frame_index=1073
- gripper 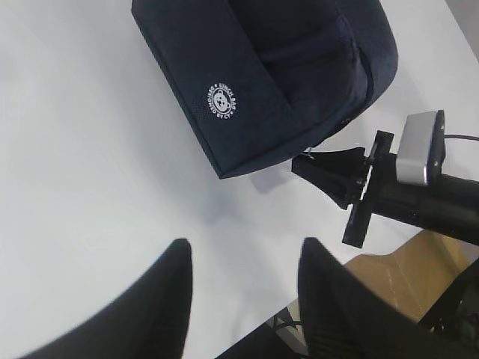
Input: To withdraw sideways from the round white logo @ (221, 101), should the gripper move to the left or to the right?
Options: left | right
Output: right
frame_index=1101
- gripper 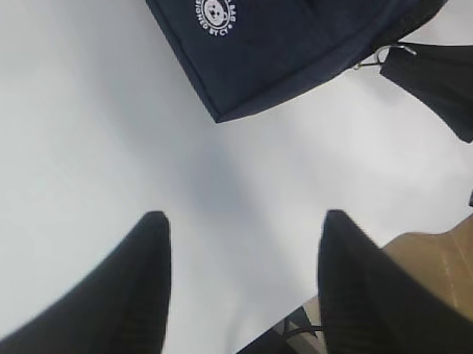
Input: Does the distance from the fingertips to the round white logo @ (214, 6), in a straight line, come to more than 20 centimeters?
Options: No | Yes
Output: Yes
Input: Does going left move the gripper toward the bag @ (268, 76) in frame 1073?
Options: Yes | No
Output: No
